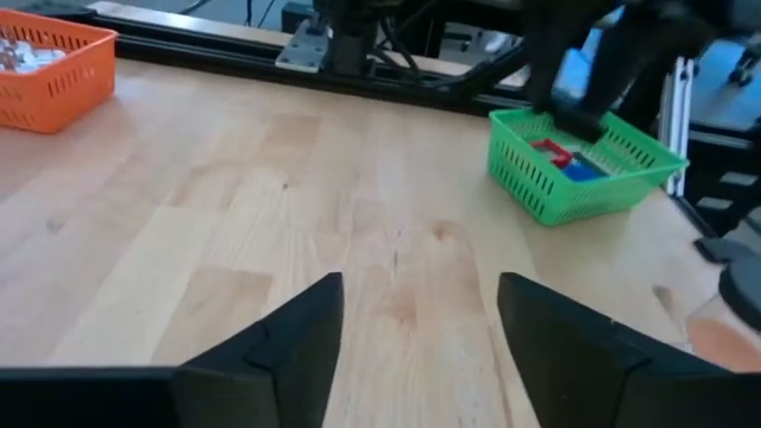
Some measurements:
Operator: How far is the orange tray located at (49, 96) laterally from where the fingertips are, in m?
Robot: About 0.27 meters to the left.
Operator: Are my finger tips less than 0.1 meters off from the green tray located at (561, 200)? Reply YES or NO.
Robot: NO
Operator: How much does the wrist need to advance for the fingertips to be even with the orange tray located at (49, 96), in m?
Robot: Around 0.21 meters to go.
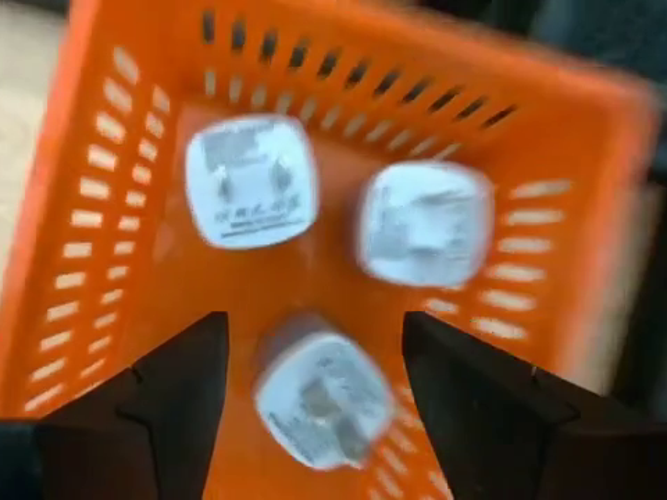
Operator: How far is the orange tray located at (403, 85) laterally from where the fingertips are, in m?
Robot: About 0.02 meters to the right.
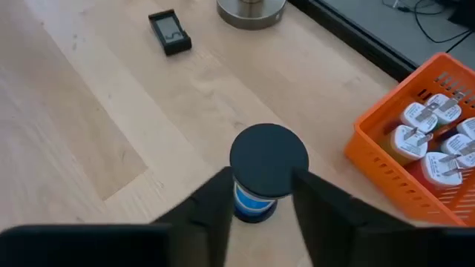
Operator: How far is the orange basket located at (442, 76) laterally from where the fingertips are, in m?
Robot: About 0.21 meters to the right.
